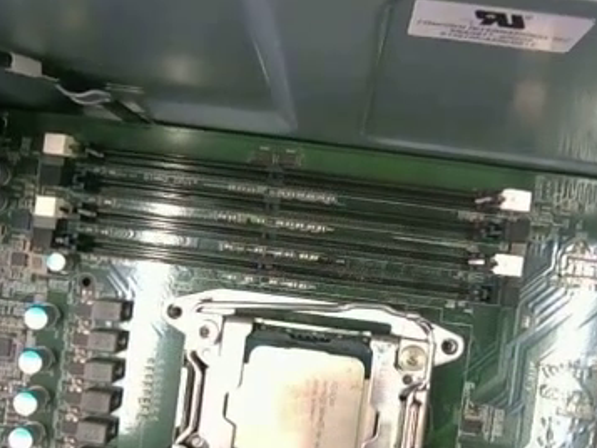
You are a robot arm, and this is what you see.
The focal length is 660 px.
[INFO] the cpu at (300, 407) observed depth (centimetres): 21.7
[INFO] point (295, 97) depth from viewpoint (centimetres): 18.1
[INFO] farthest of point (397, 4) and point (251, 94): point (251, 94)
[INFO] distance camera to point (326, 69) (centimetres): 15.4
[INFO] camera-to-point (286, 121) distance (centimetres): 20.6
